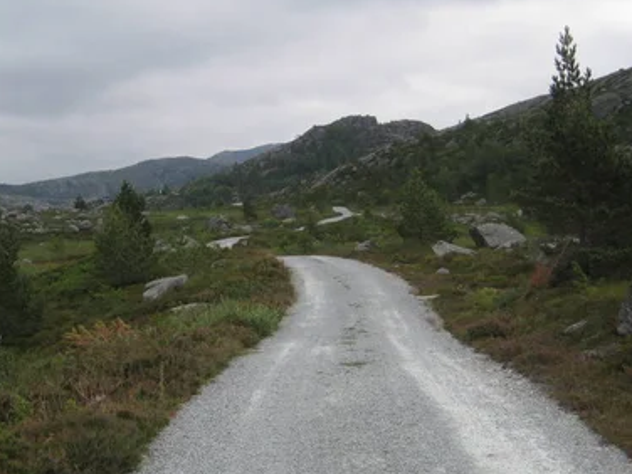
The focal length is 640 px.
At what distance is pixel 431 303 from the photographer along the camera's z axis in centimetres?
2984

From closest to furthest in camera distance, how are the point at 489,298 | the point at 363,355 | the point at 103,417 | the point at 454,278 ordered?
the point at 103,417
the point at 363,355
the point at 489,298
the point at 454,278

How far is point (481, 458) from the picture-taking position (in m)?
10.1

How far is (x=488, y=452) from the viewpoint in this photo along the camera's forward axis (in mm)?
10361

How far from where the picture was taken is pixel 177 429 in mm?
11921

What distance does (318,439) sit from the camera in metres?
11.2

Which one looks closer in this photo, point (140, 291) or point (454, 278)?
point (454, 278)

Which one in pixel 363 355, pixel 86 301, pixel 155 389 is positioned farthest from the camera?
pixel 86 301

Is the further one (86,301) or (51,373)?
(86,301)

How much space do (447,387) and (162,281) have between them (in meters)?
32.9

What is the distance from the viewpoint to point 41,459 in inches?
349

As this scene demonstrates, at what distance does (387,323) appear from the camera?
24.9 m

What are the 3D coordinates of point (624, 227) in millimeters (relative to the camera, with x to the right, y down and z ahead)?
(10694, -283, 23619)

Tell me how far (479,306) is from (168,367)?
561 inches

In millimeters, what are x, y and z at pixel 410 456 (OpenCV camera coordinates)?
(1488, 3481, 10246)

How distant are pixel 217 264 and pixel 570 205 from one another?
32717 mm

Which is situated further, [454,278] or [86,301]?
[86,301]

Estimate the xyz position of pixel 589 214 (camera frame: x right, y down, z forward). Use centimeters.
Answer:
(944, -75, 2346)

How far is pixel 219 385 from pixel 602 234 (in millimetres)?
15584

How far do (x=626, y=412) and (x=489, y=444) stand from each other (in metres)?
2.70

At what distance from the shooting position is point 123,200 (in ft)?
188

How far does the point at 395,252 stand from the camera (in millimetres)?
57370

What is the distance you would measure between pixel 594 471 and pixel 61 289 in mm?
49637
